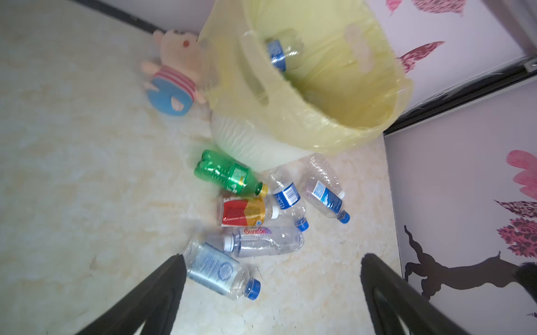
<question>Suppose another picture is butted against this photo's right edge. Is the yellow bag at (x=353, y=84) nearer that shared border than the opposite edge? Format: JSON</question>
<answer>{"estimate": "yes"}</answer>
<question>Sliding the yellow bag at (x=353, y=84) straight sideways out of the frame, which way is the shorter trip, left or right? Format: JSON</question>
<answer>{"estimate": "right"}</answer>
